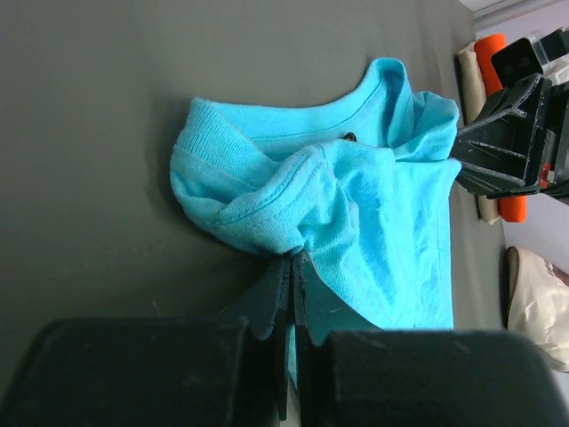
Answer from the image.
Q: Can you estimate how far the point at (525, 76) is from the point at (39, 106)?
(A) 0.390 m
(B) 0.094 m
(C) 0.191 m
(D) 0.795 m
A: (A)
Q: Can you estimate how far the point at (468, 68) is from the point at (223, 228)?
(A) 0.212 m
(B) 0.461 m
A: (B)
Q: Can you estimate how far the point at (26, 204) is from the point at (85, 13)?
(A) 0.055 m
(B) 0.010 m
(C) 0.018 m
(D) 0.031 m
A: (A)
